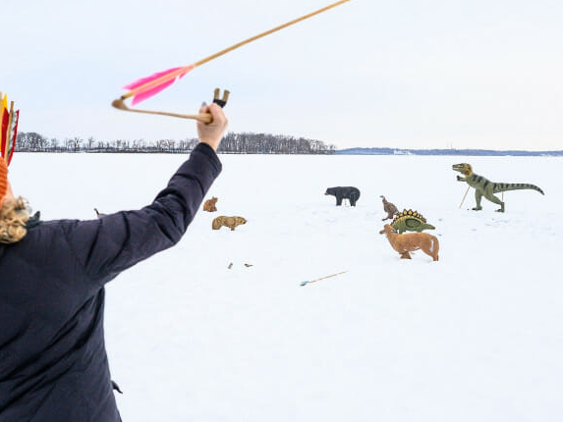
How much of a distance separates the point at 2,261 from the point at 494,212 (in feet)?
40.8

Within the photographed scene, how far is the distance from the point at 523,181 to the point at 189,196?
90.1ft

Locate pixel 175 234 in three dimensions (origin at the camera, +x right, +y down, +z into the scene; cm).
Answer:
(-29, 6, 133)

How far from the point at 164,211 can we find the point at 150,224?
0.18ft

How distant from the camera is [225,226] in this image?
1044cm

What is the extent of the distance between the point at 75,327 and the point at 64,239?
257 mm

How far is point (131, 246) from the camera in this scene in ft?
4.05

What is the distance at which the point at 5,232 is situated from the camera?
3.82ft

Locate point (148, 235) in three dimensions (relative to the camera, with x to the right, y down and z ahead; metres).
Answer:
(-0.34, 0.06, 1.25)

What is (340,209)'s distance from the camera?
12.9 metres

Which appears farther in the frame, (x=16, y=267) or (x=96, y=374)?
(x=96, y=374)

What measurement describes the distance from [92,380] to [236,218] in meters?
8.88

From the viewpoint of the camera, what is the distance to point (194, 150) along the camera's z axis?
1392 mm

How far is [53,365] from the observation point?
1294mm

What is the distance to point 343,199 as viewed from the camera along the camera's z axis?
1447 cm

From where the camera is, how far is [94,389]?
55.0 inches

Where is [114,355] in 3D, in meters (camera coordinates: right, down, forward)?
(-1.51, 1.30, 4.51)

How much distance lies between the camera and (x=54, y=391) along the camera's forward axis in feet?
4.28

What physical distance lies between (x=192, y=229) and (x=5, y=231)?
944cm
